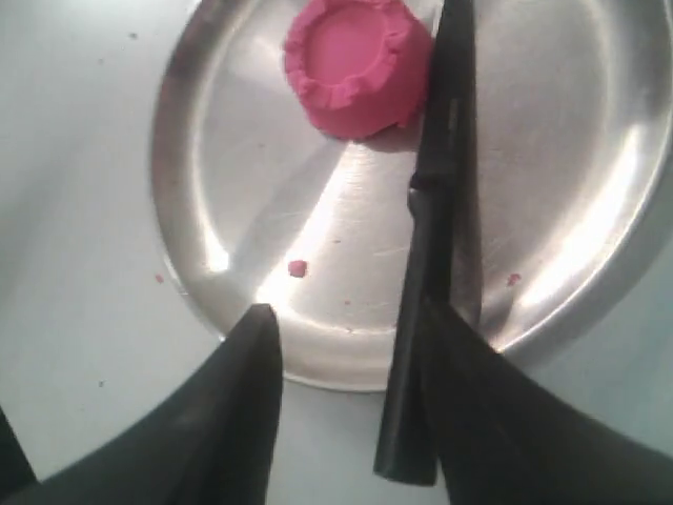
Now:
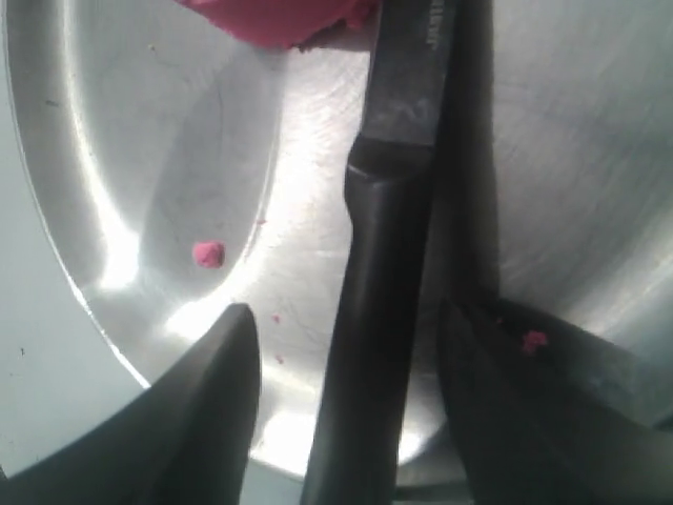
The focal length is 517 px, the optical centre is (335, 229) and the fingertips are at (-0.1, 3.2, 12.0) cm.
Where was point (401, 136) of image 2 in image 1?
[438, 170]
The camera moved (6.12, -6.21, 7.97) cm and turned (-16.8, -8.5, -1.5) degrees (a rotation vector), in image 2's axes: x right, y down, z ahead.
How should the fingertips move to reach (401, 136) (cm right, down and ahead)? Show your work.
Match in image 1: (438, 170)
Lens distortion: small
Corrected for the turn = (438, 170) rotated by (16.8, 8.5, 1.5) degrees = (538, 4)
Shift in x = 538 - 401 = 137 px
Pixels from centre = 538 - 335 = 203 px
Depth = (focal length * move right - pixels from centre * move ahead) / shift = (517 * 6.12 - 203 * 7.97) / 137 = (3164.04 - 1617.91) / 137 = 1546.13 / 137 = 11.3 cm
Right of the camera = (x - centre x) * depth / focal length = (401 - 335) * 11.3 / 517 = 1.4 cm
Down from the camera = (y - centre y) * depth / focal length = (136 - 229) * 11.3 / 517 = -2.0 cm
From the fingertips = (right, down, depth) - fingertips = (1.4, -2.0, 11.3) - (-0.1, 3.2, 12.0) = (1.5, -5.2, -0.7) cm
Between the fingers? no
